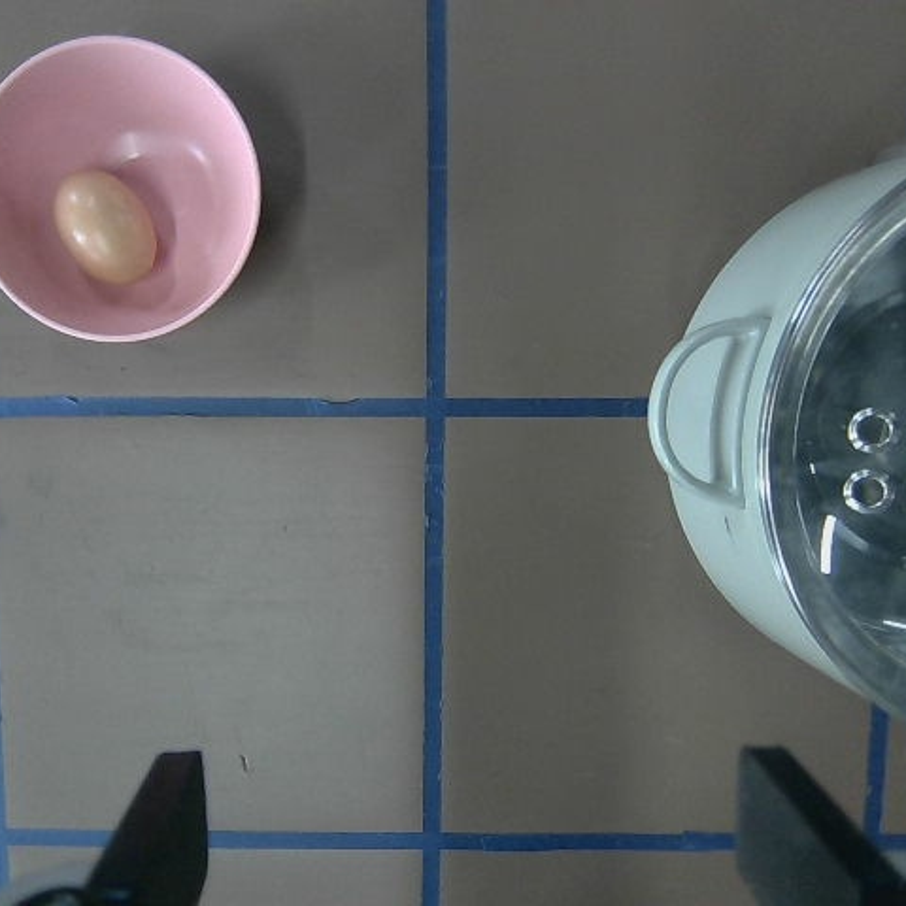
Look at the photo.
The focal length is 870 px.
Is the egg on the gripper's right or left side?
left
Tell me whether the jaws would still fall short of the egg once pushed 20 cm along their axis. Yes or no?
Yes.
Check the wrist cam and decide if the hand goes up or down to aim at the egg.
up
